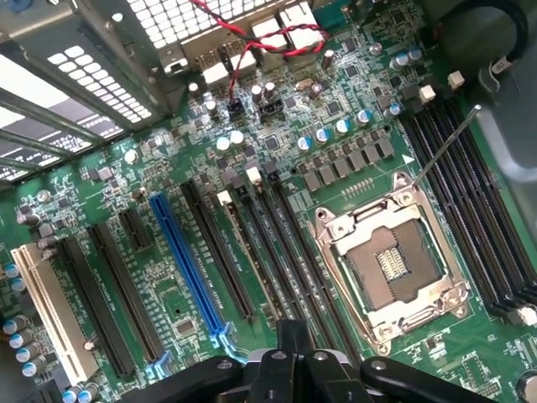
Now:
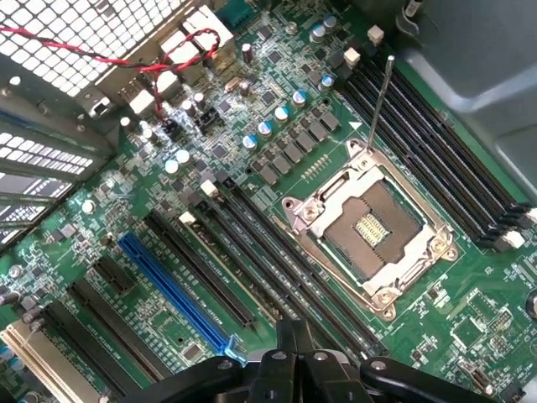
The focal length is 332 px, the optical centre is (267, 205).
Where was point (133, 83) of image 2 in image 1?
[213, 53]
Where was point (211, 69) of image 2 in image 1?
[288, 63]
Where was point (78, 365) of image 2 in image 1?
[73, 304]
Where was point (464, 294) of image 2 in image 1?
[461, 353]
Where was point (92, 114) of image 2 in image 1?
[167, 71]
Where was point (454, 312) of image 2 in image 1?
[446, 368]
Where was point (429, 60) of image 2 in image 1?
[497, 120]
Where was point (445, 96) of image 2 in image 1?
[501, 159]
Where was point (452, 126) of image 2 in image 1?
[499, 189]
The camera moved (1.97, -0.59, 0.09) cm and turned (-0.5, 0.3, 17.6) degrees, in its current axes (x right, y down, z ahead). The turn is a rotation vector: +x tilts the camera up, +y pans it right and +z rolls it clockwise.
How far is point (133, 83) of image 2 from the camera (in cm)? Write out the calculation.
In image 1: (213, 53)
Lens distortion: small
Corrected for the turn = (213, 53) rotated by (0.5, -0.3, -17.6) degrees = (167, 73)
Disparity in x = 167 - 133 = 34 px
Pixels from centre = 167 - 267 = -100 px
Depth = (focal length × move right - pixels from centre × move ahead) / disparity = (332 × 1.97 - (-100) × 0.09) / 34 = (654.04 - (-9)) / 34 = 663.04 / 34 = 19.5 cm
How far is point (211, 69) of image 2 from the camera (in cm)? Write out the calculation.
In image 1: (288, 63)
Lens distortion: small
Corrected for the turn = (288, 63) rotated by (0.5, -0.3, -17.6) degrees = (242, 60)
Disparity in x = 242 - 211 = 31 px
Pixels from centre = 242 - 267 = -25 px
Depth = (focal length × move right - pixels from centre × move ahead) / disparity = (332 × 1.97 - (-25) × 0.09) / 31 = (654.04 - (-2.25)) / 31 = 656.29 / 31 = 21.2 cm
